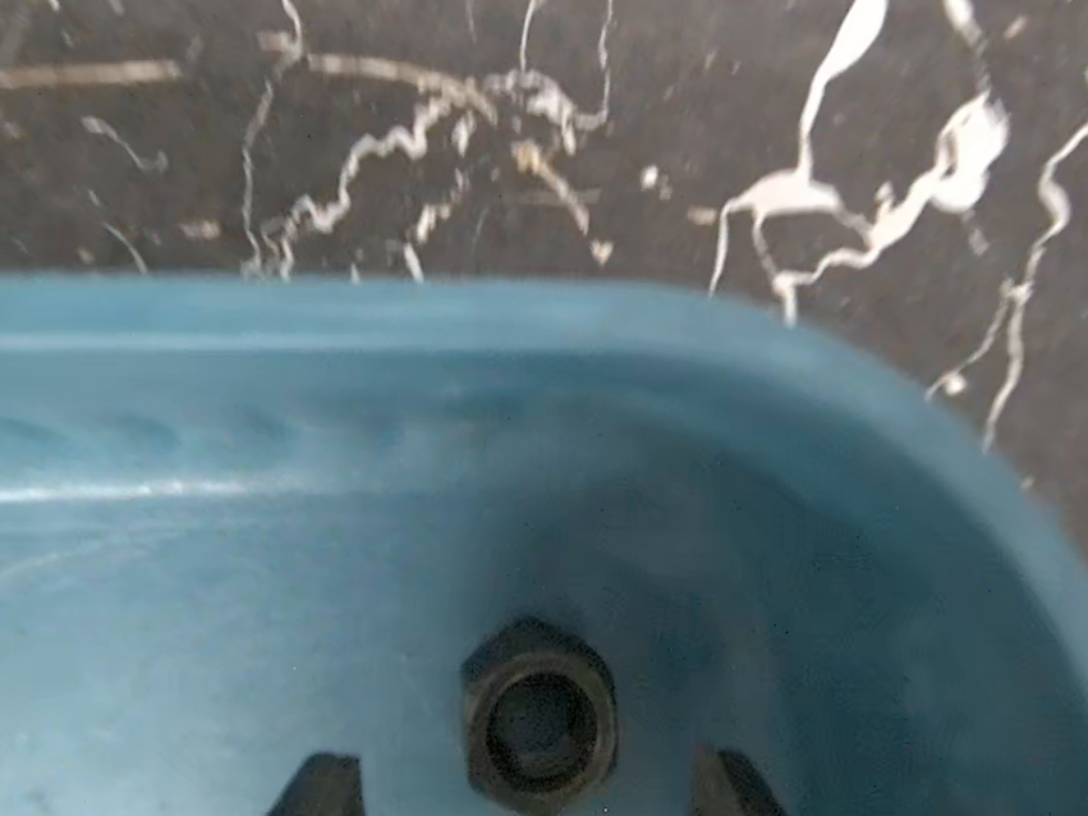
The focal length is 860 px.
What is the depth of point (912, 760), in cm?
9.9
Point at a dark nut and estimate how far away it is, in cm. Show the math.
Position in the image: (536, 682)
Opposite edges: (464, 721), (616, 718)
Size in pixels = sqrt((616 - 464)^2 + (721 - 718)^2) = 152 px
Actual size: about 2.1 cm
Depth = focal length * actual size / size in pixels = 860 * 2.1 / 152 = 11.9 cm
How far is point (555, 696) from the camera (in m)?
0.12
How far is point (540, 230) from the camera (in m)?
0.14
